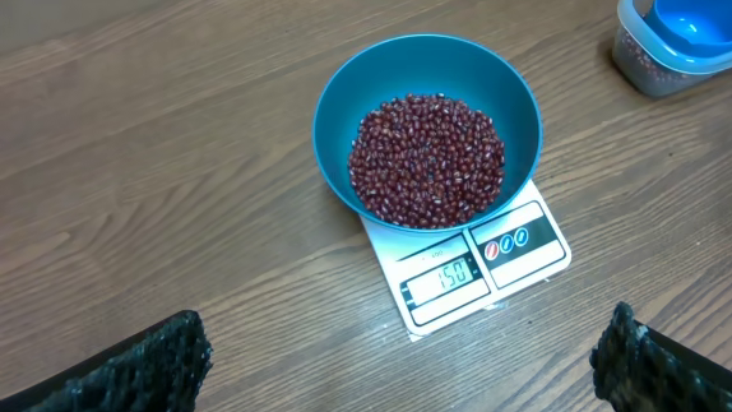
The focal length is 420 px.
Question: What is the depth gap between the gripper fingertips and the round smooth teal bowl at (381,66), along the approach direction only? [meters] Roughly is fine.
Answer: 0.29 meters

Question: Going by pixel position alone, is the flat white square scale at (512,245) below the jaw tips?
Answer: no

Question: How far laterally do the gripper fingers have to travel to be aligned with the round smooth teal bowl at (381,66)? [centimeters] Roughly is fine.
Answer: 2 centimeters to the left

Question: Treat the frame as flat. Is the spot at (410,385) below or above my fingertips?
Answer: below

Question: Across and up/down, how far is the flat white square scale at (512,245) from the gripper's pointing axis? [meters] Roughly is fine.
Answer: 0.09 meters to the right; 0.13 meters down

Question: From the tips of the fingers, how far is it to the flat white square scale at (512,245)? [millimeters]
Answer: 271 millimeters

